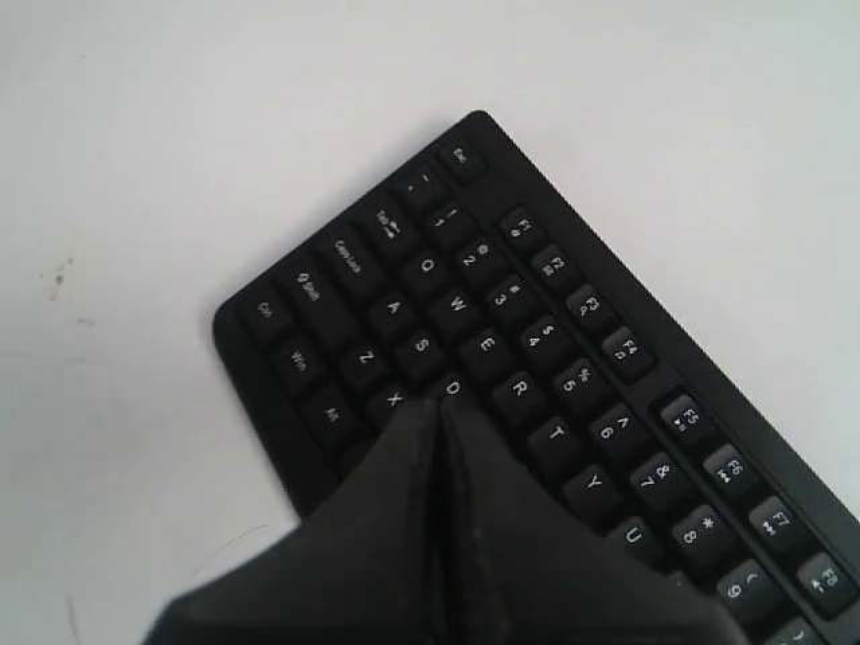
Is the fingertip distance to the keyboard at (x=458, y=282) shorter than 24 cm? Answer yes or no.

yes

